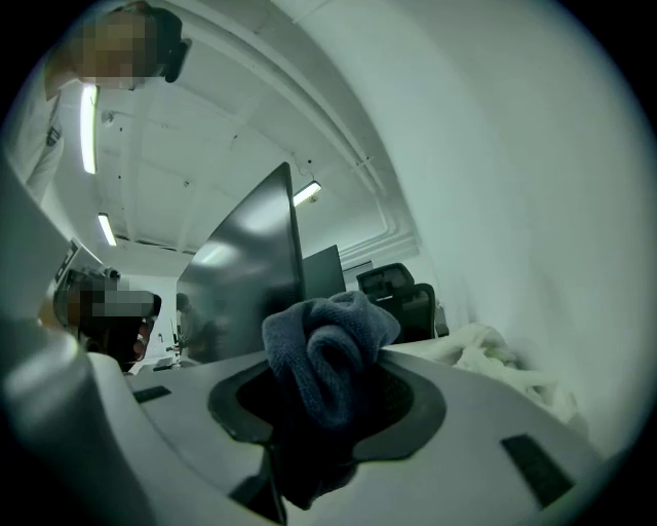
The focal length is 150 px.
Could you check which is nearer to the camera, pixel (359, 160) or pixel (387, 201)?
pixel (359, 160)
I'd like the distance from the camera to pixel (386, 248). A rough figure will do.
3.0 metres
Pixel (387, 201) from pixel (214, 182), distance? A rough figure will do.
3.3 metres
